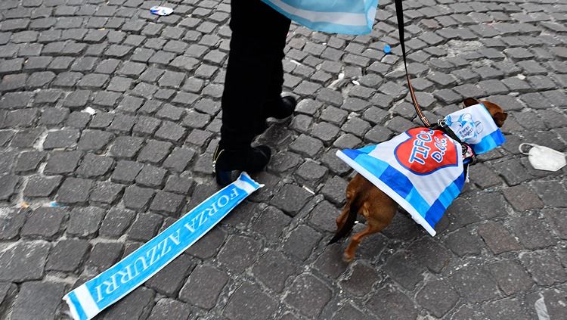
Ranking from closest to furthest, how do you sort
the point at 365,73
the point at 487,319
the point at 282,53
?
the point at 487,319 < the point at 282,53 < the point at 365,73

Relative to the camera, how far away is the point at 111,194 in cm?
279

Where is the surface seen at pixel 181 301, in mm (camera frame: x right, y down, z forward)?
(-559, 777, 2275)

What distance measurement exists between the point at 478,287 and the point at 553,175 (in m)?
1.19

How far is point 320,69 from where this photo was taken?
384 cm

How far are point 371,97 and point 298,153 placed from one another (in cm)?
92

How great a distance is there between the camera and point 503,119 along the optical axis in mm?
2576

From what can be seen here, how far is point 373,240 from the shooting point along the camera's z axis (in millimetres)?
2551

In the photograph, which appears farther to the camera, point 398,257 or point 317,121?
point 317,121

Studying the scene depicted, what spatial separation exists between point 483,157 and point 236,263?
1962 millimetres

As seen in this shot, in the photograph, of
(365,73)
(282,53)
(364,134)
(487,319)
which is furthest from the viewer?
(365,73)

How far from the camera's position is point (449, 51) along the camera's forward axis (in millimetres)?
4078

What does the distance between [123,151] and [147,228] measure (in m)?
0.77

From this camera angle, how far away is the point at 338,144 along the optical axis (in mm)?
3158

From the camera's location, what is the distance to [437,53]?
4.04 meters

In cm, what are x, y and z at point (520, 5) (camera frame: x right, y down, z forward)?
(272, -177, 475)

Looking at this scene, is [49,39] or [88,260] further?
[49,39]

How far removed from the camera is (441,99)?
11.6ft

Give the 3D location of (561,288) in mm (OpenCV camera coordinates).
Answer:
(1546, 715, 2303)

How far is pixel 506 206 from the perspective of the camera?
2727 mm

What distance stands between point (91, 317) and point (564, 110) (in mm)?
3781

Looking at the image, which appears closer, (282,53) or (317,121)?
(282,53)

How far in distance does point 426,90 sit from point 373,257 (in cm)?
182
